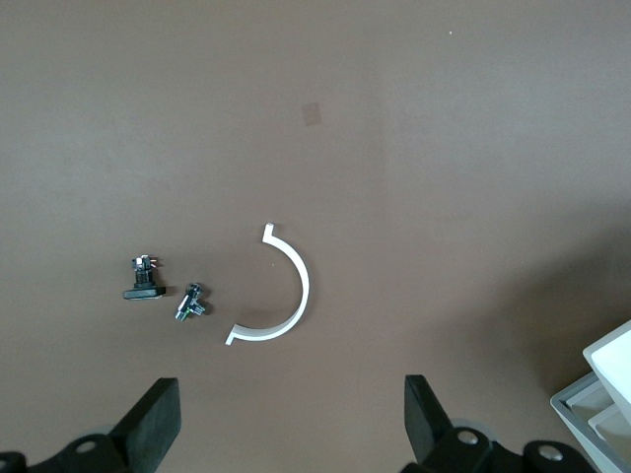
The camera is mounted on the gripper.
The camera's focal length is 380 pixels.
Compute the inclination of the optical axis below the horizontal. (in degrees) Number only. 81
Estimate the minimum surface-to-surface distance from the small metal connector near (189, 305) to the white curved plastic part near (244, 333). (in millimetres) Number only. 49
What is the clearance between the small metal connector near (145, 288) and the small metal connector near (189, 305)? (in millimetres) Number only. 31
